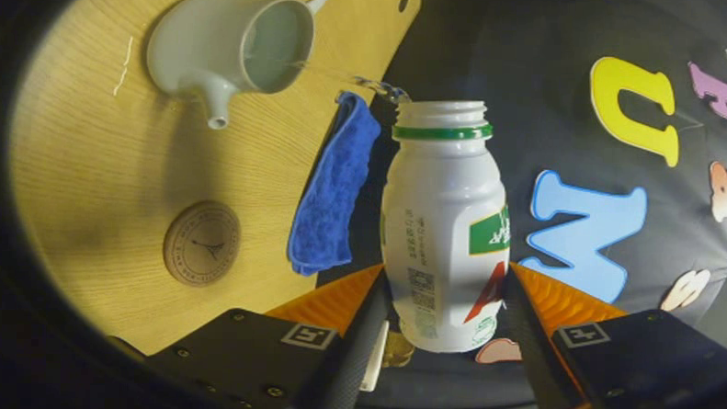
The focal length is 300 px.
Operator: The spot at [531, 252] — depth? Give it in millimetres. Tell me briefly.
Robot: 451mm.
Operator: Which has the larger depth value, the spot at [323, 215] or the spot at [642, 65]? Answer in a sentence.
Robot: The spot at [642, 65], it's more distant.
Operator: How far off is the spot at [518, 259] from whoever took this picture? Give it in millimetres. Tell me briefly.
Robot: Depth: 455mm.
Operator: I want to know how far the spot at [642, 233] is from the camera. Give it in millimetres. Answer in a sentence.
Robot: The spot at [642, 233] sits about 401mm away.
Operator: Is it the case that the spot at [628, 227] lies farther from the camera than the spot at [385, 290]?
Robot: Yes.
Operator: How far would I have to move to get from the spot at [531, 252] to the spot at [642, 233] in a straight line? Give it in millimetres. Answer in a sentence.
Robot: It comes to 259mm.
Operator: Using depth, how far is the spot at [385, 290] from the spot at [323, 215]? Give it in millimetres. Answer in a sentence.
Robot: I get 252mm.
